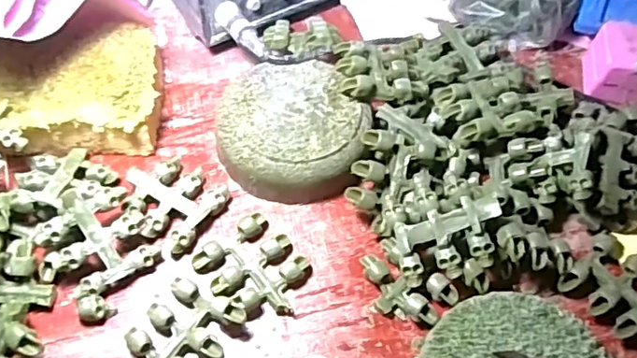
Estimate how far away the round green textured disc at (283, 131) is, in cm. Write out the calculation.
Edge pixels: (214, 125), (371, 125)
Physical span ~ 10.7 cm
Span in pixels = 371 - 214 = 157 px
Focal length ~ 550 px
Depth = focal length * physical span / span in pixels = 550 * 10.7 / 157 = 37.5 cm
